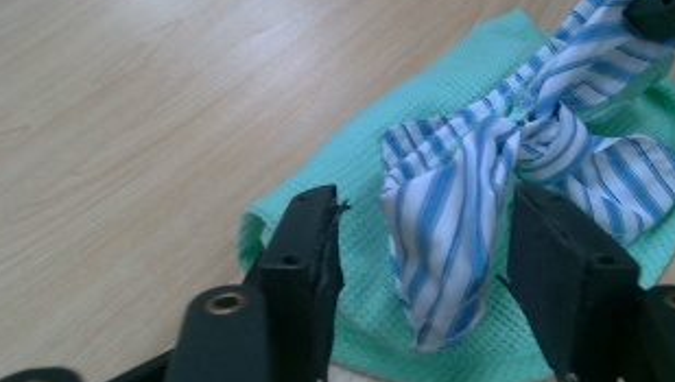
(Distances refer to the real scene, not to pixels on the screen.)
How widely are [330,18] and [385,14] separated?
1.18 inches

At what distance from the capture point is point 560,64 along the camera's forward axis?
0.455 ft

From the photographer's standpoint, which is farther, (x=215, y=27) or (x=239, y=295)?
(x=215, y=27)

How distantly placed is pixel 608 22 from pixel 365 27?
0.454 feet

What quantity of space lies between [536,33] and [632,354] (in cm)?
17.3

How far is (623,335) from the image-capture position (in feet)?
0.22

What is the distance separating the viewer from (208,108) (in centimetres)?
23.6

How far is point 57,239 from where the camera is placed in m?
0.20

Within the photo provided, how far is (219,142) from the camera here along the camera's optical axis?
0.22 meters

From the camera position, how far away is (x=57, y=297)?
0.19 m

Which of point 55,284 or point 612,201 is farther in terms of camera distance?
point 55,284

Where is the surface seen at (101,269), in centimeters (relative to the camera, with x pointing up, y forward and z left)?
(-3.1, 19.3, 9.3)

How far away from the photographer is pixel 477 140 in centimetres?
10.3

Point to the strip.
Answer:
[448, 252]

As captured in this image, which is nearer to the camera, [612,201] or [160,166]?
[612,201]

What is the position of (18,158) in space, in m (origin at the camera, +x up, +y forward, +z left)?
(0.016, 0.237, 0.152)

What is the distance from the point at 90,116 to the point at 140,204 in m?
0.07

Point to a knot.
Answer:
[529,132]

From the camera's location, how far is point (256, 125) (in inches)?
8.80
